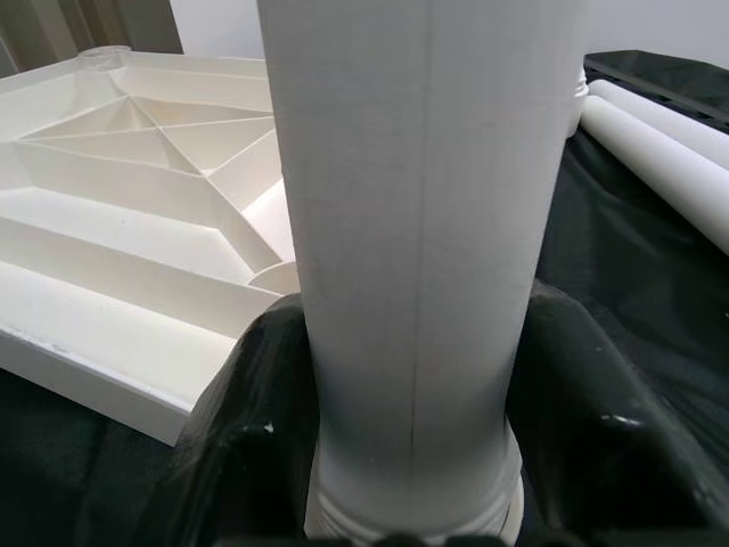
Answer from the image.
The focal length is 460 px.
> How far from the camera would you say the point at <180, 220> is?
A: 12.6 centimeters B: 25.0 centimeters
B: 25.0 centimeters
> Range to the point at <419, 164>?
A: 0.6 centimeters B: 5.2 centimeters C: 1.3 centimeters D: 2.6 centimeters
B: 5.2 centimeters
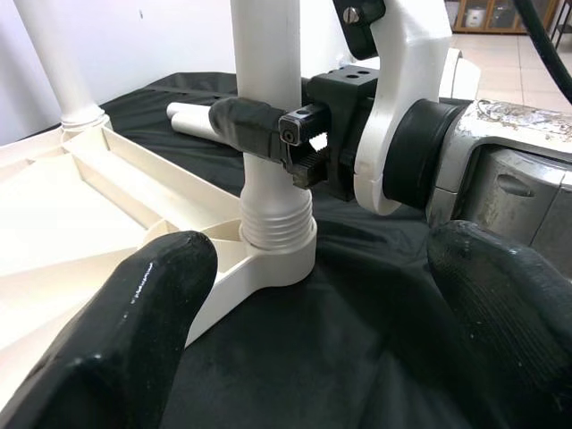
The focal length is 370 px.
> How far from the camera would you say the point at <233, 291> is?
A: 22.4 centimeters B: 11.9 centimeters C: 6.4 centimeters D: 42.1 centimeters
A: 22.4 centimeters
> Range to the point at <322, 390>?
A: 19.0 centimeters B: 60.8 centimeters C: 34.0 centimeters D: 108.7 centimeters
A: 19.0 centimeters
